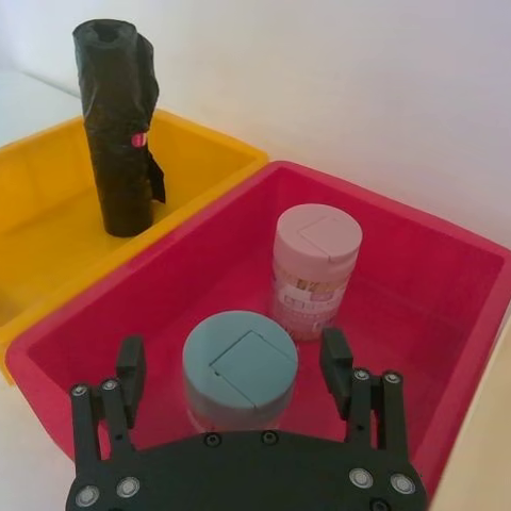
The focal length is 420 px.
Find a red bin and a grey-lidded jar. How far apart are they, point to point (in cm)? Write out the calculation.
Red bin: at (429, 352), depth ≈ 27.1 cm
Grey-lidded jar: at (240, 367), depth ≈ 17.0 cm
Offset across the image ≈ 13.0 cm
Depth offset = 27.1 - 17.0 = 10.1 cm
Straight-line distance = √(offset across the image² + depth offset²) = √(13.0² + 10.1²) = 16.5 cm
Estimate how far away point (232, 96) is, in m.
0.402
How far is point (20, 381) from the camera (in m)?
0.183
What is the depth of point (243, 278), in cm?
31.6
